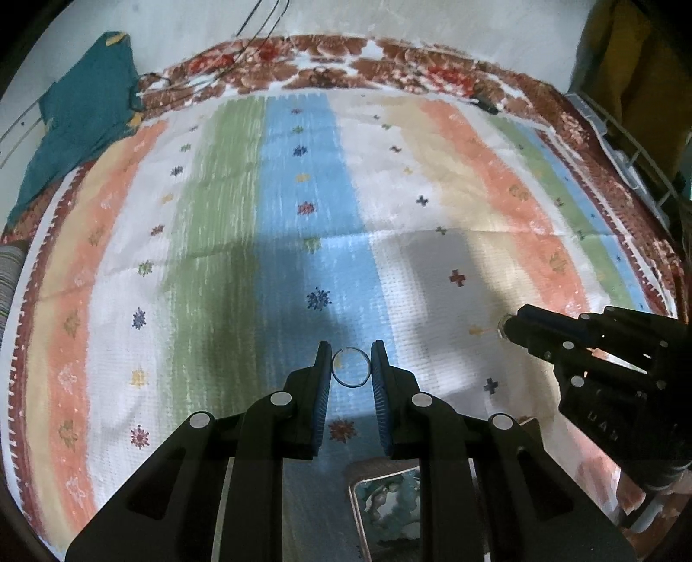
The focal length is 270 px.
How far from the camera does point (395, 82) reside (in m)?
0.503

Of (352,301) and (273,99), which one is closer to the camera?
(352,301)

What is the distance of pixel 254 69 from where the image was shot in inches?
18.80

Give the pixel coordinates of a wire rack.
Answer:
[635, 147]

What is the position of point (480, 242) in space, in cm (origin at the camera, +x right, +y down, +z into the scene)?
(15.4, -5.1, 28.6)

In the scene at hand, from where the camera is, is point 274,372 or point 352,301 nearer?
point 274,372

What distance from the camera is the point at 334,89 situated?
46.0 centimetres

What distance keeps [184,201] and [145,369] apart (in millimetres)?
207

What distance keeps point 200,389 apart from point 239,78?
2.180 feet

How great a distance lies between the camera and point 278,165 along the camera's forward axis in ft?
1.048

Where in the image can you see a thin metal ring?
[351, 385]

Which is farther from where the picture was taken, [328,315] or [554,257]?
[554,257]

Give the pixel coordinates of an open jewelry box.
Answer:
(354, 496)

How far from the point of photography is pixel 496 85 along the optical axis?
0.557m

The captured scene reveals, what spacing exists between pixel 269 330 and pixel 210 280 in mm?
80

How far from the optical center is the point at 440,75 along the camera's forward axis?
538mm

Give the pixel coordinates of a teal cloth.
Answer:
(73, 129)

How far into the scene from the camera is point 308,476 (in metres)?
0.164

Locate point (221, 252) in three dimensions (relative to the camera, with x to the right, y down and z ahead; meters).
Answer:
(-0.133, -0.033, 0.249)

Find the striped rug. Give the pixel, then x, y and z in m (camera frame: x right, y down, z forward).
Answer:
(225, 241), at (-0.131, -0.045, 0.255)

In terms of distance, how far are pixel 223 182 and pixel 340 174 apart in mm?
153

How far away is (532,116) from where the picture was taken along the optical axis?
1.856 ft
